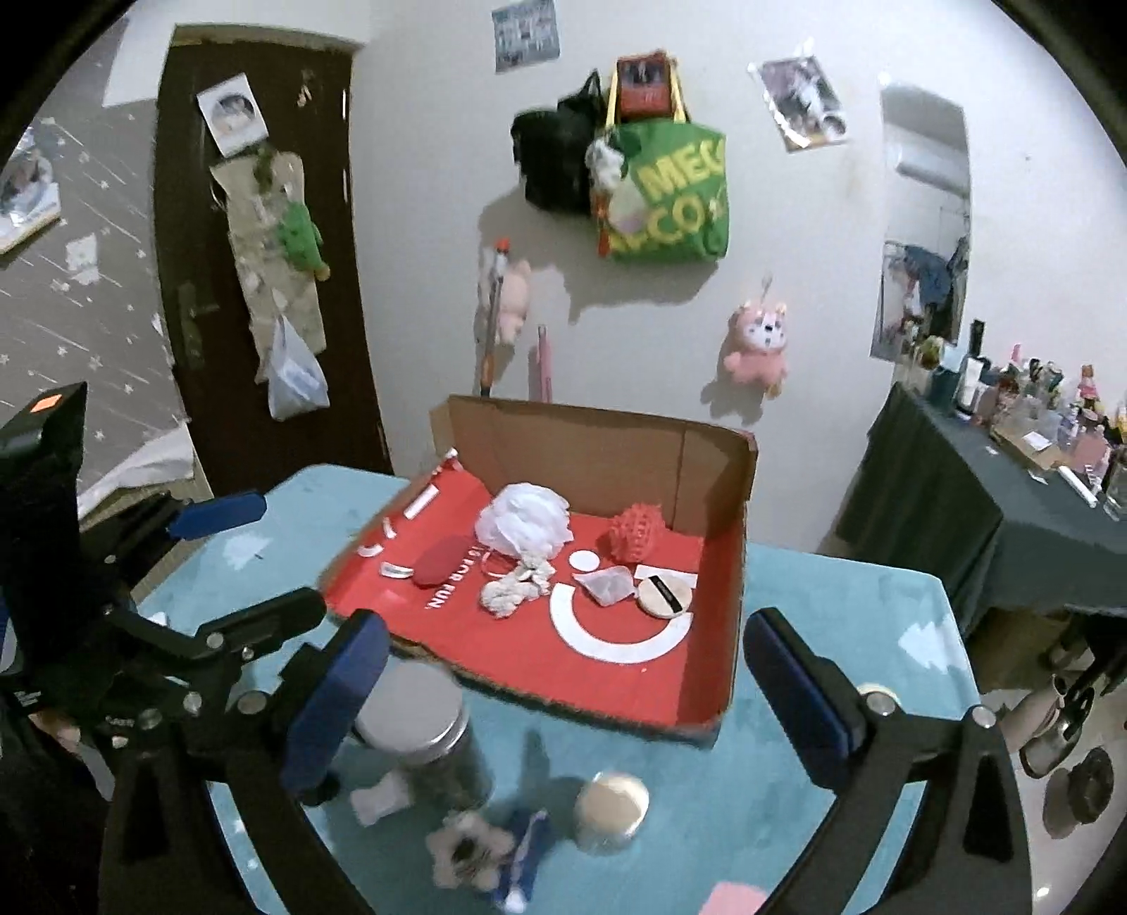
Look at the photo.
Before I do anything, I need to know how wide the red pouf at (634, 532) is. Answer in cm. 5.4 centimetres
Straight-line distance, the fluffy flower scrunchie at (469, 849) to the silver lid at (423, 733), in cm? 11.5 centimetres
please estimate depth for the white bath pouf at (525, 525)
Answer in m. 0.426 metres
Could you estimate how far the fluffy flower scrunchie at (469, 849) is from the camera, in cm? 19.7 centimetres
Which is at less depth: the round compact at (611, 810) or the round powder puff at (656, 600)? the round compact
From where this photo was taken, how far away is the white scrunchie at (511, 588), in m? 0.385 metres
